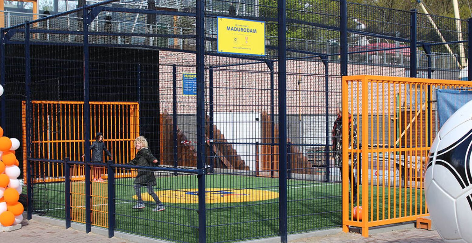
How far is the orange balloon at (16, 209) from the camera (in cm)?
928.9
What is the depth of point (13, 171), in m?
9.30
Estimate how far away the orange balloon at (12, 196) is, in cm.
915.6
